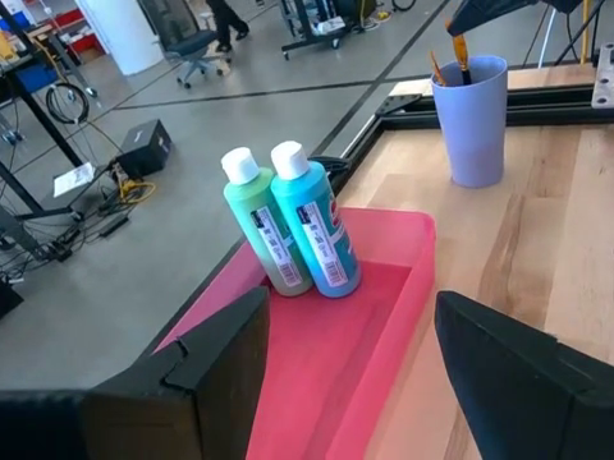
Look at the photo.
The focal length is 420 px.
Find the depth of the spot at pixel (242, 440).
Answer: about 8.4 centimeters
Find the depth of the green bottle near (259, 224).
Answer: about 38.1 centimeters
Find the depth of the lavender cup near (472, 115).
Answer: about 42.3 centimeters
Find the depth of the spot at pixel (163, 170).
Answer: about 306.9 centimeters
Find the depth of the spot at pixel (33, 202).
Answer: about 281.2 centimeters
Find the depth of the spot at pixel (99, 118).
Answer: about 473.9 centimeters
